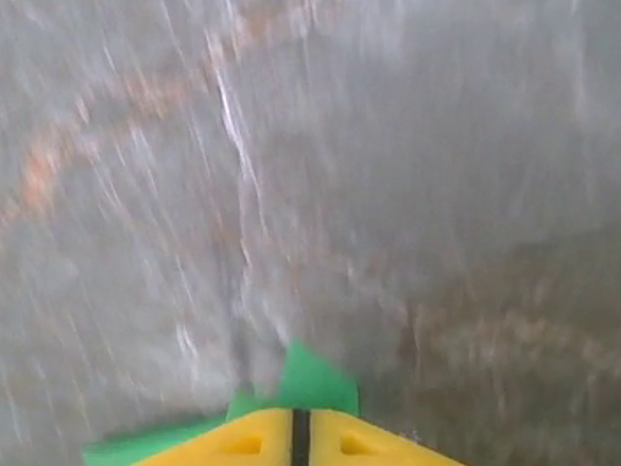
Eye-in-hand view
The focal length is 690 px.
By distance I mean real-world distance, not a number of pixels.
A straight line from point (212,447) to point (161,255) would be 5.3cm long.
From the viewpoint of this photo, point (369,37) is 8.9cm away.
The distance of point (369,37) from point (586,193) is about 3.4cm.
Along the camera's viewing axis, point (570,113) is 7.5cm out.
Measured point to point, point (570,113) and point (2,53) are 12.2cm apart.
